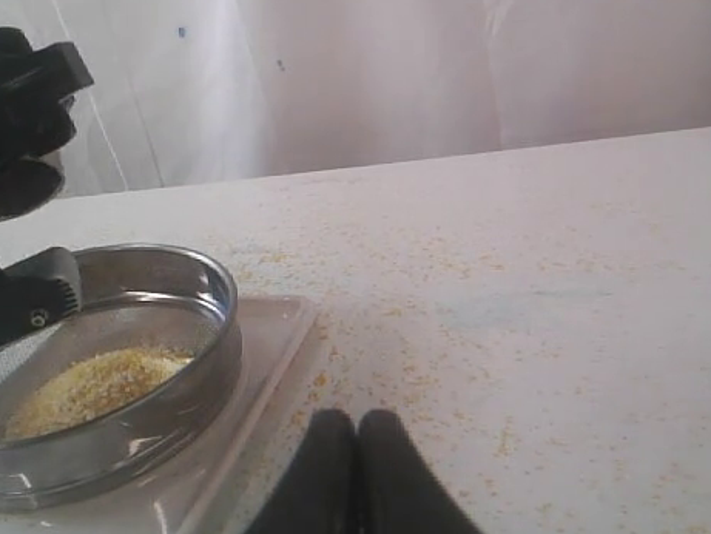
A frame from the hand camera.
### Check: the sieve at (x=144, y=286) nearer than 30 cm to camera? Write 1 for yes and 0 for no.
0

### Check: the spot at (x=534, y=138) nearer than 41 cm to camera? Write 1 for yes and 0 for no.
0

### Check: the spot at (x=369, y=161) nearer than 60 cm to camera? Write 1 for yes and 0 for no.
0

### Check: the spot at (x=614, y=372) nearer than 30 cm to camera? Write 1 for yes and 0 for no.
0

### Check: the spot at (x=568, y=412) nearer than 19 cm to camera? Write 1 for yes and 0 for no.
0

### Check: the spot at (x=364, y=48) nearer than 39 cm to camera? Write 1 for yes and 0 for no.
0

### i need the depth for the spot at (x=156, y=267)
(Unit: centimeters) Digits only.
53.3

### What depth would a depth sensor at the camera report for the spot at (x=262, y=402)? (Unit: centimeters) Digits only.
43.6

